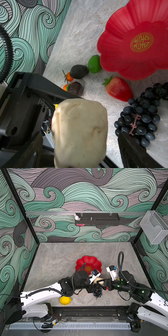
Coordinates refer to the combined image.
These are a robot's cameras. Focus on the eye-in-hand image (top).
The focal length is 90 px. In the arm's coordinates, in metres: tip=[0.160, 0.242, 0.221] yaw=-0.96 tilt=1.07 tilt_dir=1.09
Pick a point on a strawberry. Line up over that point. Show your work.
Strawberry: pixel (118, 88)
Spot straight below the gripper: (79, 136)
Gap right in the image ≈ -0.004 m
Gap up in the image ≈ 0.098 m
Image right, in the arm's axes = (cos(yaw), sin(yaw)) = (cos(-0.96), sin(-0.96)) = (0.574, -0.819)
Image up, in the arm's axes = (-sin(yaw), cos(yaw)) = (0.819, 0.574)
Move = gap right × image right + gap up × image up = -0.004 × (0.574, -0.819) + 0.098 × (0.819, 0.574) = (0.078, 0.060) m
Goal = tip + move = (0.160, 0.242) + (0.078, 0.060) = (0.238, 0.302) m
Length of the move = √(0.078² + 0.060²) = 0.098 m
Lined up before moving (within 0.02 m)? 0.098 ≥ 0.02, so no
